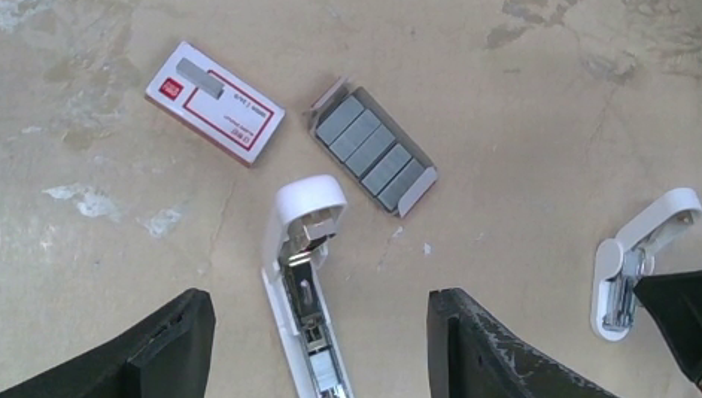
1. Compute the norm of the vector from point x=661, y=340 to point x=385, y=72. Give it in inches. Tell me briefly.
Straight-line distance, point x=661, y=340 to point x=385, y=72: 10.5 inches.
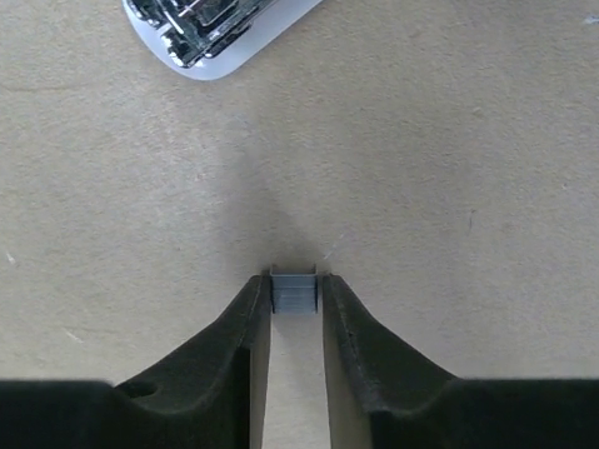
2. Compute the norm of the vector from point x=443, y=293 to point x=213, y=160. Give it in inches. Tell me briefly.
Straight-line distance, point x=443, y=293 to point x=213, y=160: 2.9 inches.
